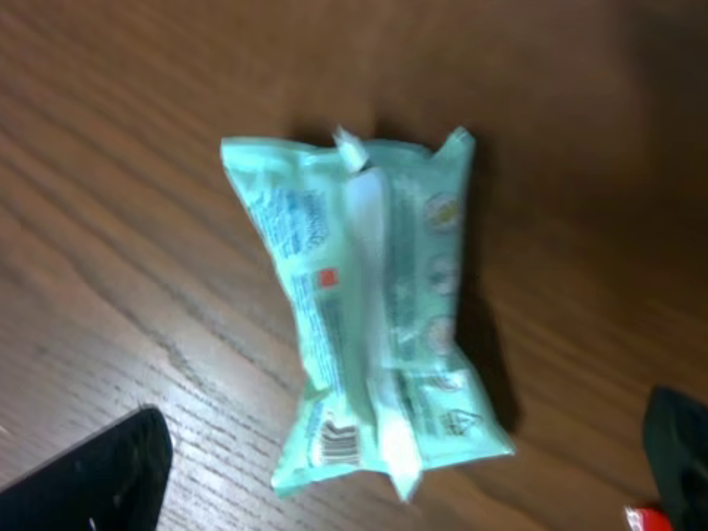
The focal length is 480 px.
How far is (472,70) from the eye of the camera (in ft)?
0.599

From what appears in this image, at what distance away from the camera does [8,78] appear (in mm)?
201

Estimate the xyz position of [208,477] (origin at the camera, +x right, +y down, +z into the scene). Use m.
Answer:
(-0.058, 0.086, 0.199)

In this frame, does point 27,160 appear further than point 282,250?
Yes

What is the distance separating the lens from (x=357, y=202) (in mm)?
150

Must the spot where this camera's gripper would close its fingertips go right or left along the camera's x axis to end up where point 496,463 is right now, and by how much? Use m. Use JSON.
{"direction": "right", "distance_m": 0.049}

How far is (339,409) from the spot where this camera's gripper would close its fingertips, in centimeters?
6.7

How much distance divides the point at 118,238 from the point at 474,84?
0.503ft

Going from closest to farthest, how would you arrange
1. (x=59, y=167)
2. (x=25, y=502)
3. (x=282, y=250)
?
(x=25, y=502)
(x=282, y=250)
(x=59, y=167)

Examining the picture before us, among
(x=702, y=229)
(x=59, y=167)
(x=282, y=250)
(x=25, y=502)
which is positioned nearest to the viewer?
(x=25, y=502)

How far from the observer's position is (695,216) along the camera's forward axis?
0.176 metres

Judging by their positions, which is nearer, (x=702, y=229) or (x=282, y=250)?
(x=282, y=250)

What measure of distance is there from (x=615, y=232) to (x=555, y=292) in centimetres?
3.3

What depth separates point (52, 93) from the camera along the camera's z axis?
199mm

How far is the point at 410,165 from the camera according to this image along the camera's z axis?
154mm

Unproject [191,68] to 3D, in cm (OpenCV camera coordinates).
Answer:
(-6.4, -7.8, 19.3)

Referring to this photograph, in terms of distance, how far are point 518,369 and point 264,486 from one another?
0.112 m

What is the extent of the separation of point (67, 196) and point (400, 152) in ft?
0.446

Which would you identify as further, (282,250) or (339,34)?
(339,34)

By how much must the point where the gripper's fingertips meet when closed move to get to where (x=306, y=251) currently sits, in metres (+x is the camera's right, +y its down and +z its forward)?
(-0.022, -0.039, 0.054)

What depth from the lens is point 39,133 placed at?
0.657 ft

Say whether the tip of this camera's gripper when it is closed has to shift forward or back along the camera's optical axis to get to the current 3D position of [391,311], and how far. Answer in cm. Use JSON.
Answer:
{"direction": "forward", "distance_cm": 5.9}

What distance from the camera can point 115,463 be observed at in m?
0.082

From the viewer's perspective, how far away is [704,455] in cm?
7.1

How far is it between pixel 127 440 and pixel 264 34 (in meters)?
0.159

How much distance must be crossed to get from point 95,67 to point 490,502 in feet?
0.769

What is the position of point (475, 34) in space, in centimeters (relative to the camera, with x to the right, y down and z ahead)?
(4.8, -9.0, 18.2)
